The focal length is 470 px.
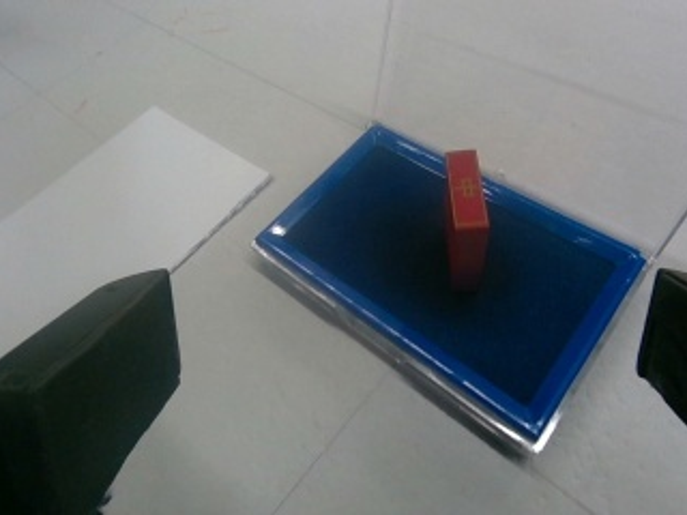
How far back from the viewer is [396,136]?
217 millimetres

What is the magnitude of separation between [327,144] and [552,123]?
0.116m

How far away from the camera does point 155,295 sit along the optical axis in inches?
3.25

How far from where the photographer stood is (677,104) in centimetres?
22.4

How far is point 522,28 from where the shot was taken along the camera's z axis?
0.274 meters

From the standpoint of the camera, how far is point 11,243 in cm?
24.8

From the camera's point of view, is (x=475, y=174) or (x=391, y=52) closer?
(x=475, y=174)

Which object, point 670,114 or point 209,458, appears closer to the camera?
point 209,458

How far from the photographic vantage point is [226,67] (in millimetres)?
300

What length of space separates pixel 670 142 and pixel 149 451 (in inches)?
10.36

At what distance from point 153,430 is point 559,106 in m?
0.241

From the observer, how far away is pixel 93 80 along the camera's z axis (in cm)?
31.6

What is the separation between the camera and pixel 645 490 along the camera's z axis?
0.144 meters

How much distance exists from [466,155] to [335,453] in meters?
0.113

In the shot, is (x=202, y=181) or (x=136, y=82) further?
(x=136, y=82)

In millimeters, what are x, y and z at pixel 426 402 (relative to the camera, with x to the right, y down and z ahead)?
(30, 53, 170)

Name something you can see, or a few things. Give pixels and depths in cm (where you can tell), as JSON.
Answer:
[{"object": "blue box", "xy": [329, 267], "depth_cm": 18.9}, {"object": "white sheet", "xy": [93, 224], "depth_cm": 24.5}, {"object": "red block", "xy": [466, 215], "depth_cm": 13.9}, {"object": "clear lid", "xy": [597, 119]}]

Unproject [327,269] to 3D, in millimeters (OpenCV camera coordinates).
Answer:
(-6, 5, 189)
